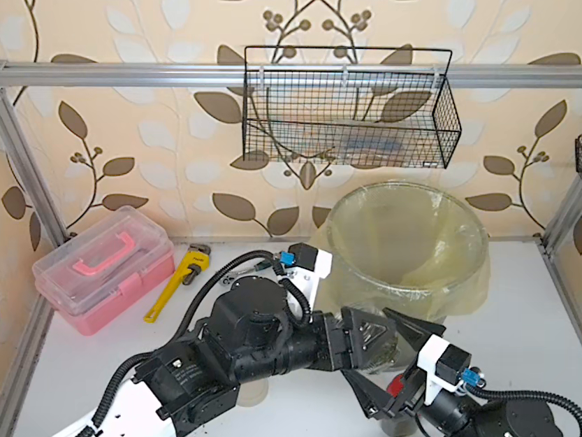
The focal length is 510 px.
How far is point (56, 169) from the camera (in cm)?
112.3
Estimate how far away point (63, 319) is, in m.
1.076
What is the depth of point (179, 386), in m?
0.491
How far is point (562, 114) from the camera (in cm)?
100.9
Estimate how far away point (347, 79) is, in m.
0.922
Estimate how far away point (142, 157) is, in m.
1.086
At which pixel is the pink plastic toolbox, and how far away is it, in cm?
(93, 278), 101.4 cm
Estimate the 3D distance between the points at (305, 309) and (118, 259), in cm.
60.6
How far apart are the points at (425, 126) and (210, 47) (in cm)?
41.7
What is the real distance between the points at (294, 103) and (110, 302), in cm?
52.8
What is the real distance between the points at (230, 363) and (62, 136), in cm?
77.5
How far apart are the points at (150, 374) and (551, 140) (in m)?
0.958
